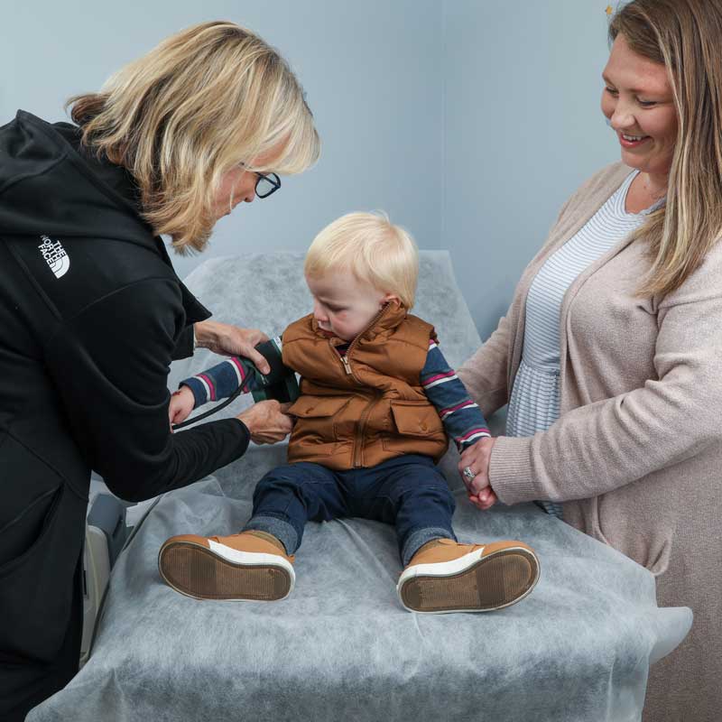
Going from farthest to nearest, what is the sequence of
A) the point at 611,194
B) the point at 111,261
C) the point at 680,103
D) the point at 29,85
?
the point at 29,85 → the point at 611,194 → the point at 680,103 → the point at 111,261

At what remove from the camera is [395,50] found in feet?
9.47

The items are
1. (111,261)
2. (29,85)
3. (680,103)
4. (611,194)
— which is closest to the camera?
(111,261)

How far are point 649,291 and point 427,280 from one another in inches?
40.7

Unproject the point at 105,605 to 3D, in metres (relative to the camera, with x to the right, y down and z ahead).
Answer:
(-0.41, 0.39, 1.29)

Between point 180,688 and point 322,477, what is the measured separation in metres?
0.55

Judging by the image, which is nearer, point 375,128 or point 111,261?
point 111,261

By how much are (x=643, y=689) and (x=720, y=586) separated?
0.90 ft

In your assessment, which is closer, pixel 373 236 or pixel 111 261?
pixel 111 261

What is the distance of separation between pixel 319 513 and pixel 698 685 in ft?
2.42

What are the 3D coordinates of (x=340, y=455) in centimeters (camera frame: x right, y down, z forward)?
(-4, 19, 160)

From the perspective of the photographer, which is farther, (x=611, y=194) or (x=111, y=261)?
(x=611, y=194)

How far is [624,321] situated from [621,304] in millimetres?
29

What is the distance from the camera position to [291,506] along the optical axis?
4.75 feet

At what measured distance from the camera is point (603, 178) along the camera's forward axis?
164 cm

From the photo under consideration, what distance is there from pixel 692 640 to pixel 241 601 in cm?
79

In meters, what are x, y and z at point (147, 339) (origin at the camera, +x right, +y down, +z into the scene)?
(-0.27, -0.03, 1.02)

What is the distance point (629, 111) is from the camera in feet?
4.43

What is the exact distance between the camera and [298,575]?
1363mm

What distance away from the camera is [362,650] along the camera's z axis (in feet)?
3.68

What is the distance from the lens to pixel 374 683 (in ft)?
3.62

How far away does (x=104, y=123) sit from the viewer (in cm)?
108

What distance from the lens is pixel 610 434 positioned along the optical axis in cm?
131
